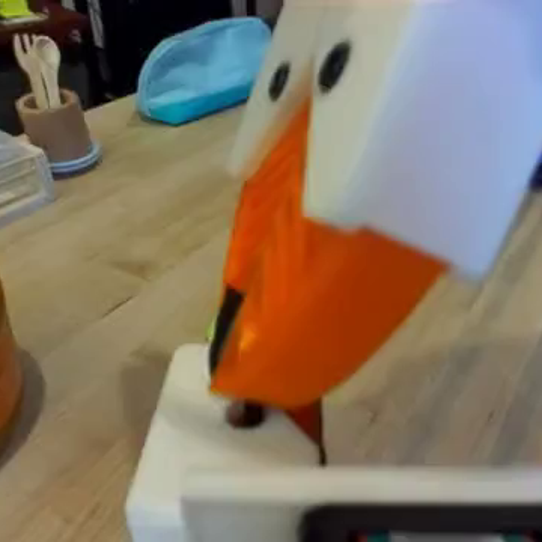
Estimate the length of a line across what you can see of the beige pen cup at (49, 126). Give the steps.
Real size ≈ 5.6 cm
Endpoints: (27, 134), (83, 116)
Size in the image = √((83 − 27)² + (134 − 116)²) = 59 px
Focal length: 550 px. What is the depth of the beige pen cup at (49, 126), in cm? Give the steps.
Depth = focal length × real size / size in the image = 550 × 5.6 / 59 = 52.2 cm
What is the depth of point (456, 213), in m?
0.098
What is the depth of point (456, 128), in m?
0.094
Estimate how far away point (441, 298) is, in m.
0.450
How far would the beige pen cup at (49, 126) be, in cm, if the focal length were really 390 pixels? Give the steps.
Depth = focal length × real size / size in the image = 390 × 5.6 / 59 = 37.0 cm
